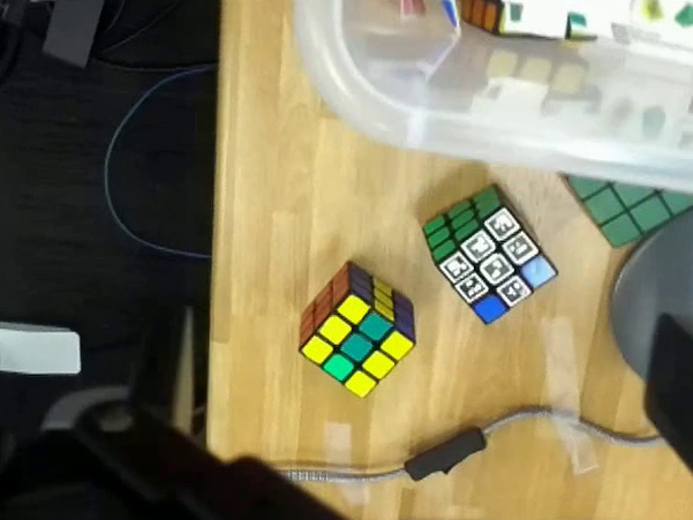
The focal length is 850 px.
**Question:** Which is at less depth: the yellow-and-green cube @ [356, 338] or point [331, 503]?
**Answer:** yellow-and-green cube @ [356, 338]

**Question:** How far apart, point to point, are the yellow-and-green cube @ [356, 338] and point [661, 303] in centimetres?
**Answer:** 21.0

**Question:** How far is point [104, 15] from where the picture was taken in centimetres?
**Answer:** 117.7

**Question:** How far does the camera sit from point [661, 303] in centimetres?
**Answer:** 58.5

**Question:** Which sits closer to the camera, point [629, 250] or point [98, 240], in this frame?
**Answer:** point [629, 250]

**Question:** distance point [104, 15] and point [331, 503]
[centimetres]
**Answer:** 82.6

